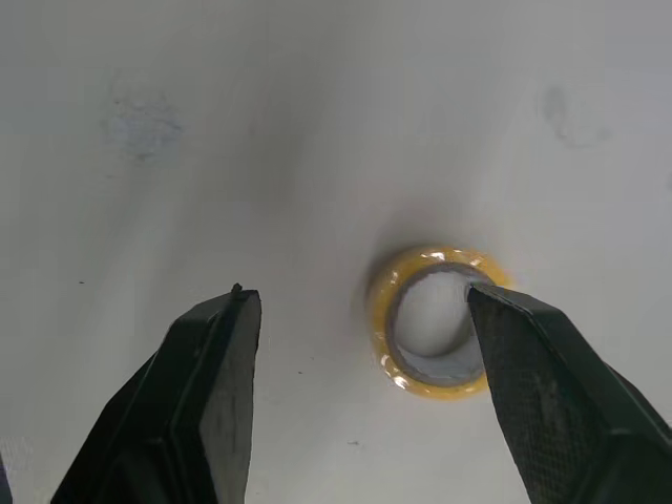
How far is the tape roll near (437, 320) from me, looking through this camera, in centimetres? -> 12.2
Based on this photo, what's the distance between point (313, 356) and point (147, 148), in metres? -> 0.076
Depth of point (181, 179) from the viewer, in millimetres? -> 118
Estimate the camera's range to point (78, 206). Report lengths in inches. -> 4.6
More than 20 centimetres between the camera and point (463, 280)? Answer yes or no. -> no
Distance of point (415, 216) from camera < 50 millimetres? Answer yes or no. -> no
